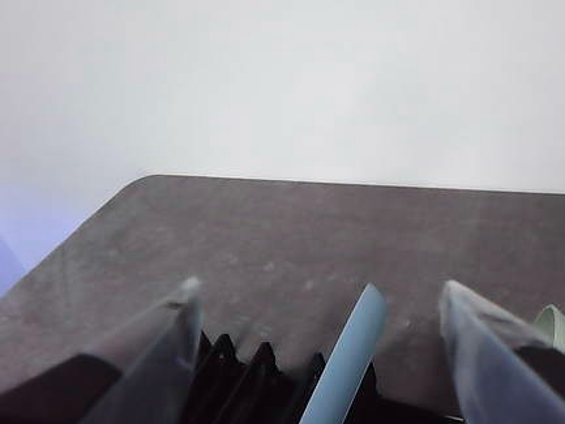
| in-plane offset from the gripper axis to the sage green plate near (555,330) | 158 mm to the right, 165 mm down |
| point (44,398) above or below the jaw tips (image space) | Below |
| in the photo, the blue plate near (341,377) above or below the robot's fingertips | Below |
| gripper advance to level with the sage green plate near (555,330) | 223 mm |
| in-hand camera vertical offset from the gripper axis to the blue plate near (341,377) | 209 mm down |
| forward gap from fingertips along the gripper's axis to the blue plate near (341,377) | 229 mm |
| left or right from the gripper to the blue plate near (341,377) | Right |
